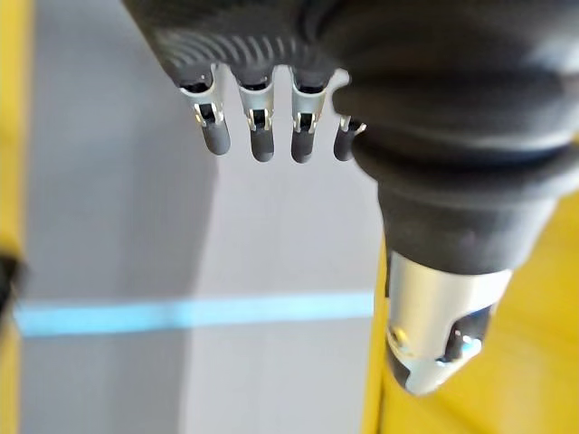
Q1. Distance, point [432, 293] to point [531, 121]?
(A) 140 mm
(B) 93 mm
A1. B

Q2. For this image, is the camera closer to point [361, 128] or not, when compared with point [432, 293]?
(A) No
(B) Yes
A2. A

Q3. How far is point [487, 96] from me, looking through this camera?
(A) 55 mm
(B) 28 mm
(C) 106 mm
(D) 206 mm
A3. A

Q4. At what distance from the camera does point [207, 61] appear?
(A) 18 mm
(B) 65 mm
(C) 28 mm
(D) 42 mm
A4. B

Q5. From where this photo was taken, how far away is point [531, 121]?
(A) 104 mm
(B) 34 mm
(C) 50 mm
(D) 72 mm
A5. D

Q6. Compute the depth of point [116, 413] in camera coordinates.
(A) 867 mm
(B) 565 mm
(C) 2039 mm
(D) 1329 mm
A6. B

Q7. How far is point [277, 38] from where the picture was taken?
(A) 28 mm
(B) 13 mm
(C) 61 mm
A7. C

